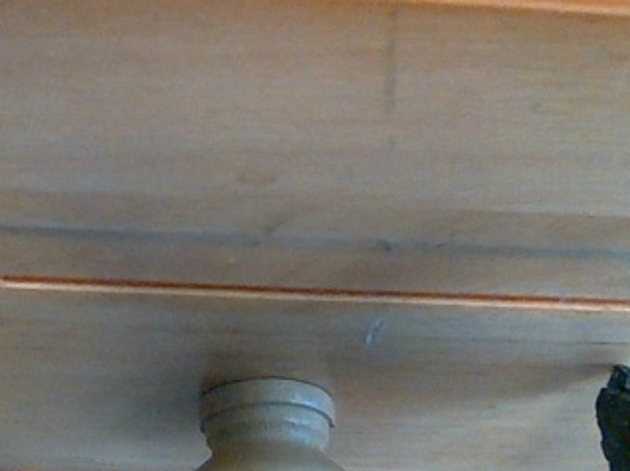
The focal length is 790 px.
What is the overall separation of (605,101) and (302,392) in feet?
0.18

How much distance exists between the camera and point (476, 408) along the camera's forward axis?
0.12 metres

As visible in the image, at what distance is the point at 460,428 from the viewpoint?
0.399ft

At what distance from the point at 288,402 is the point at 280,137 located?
4.7 cm

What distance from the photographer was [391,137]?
66 millimetres

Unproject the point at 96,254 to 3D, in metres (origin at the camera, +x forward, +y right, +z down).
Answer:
(0.076, -0.022, 0.002)

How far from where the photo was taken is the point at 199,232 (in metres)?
0.07

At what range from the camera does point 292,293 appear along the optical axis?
86 mm

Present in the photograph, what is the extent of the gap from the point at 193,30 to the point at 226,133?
1.0 cm

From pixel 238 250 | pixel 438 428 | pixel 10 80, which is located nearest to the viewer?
pixel 10 80

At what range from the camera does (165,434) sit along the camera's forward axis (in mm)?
117

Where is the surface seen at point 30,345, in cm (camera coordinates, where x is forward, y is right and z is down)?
(9.2, -3.4, 1.3)

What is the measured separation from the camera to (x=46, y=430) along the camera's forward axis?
11.4 centimetres

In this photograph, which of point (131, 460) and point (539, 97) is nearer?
point (539, 97)

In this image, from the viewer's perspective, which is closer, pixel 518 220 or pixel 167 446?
pixel 518 220

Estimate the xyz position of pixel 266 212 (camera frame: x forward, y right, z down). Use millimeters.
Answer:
(73, -5, -2)

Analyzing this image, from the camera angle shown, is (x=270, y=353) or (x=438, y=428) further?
(x=438, y=428)

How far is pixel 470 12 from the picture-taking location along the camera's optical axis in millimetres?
59

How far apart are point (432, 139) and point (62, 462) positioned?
9.0 centimetres

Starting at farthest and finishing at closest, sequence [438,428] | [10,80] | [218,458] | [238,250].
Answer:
[438,428] → [218,458] → [238,250] → [10,80]

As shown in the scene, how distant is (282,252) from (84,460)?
6.8 centimetres

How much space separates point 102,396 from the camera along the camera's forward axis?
0.343 feet
